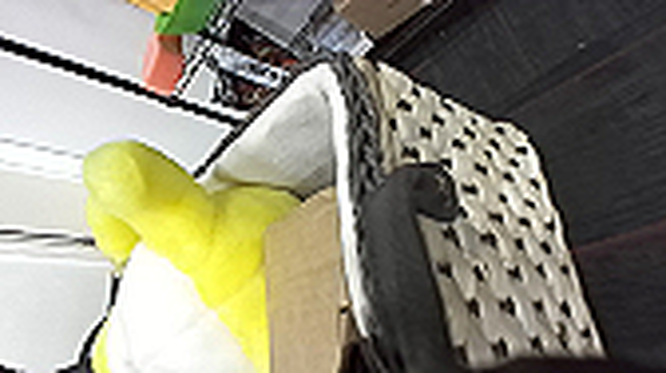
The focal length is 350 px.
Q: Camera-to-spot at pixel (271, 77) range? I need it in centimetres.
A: Roughly 89 cm.
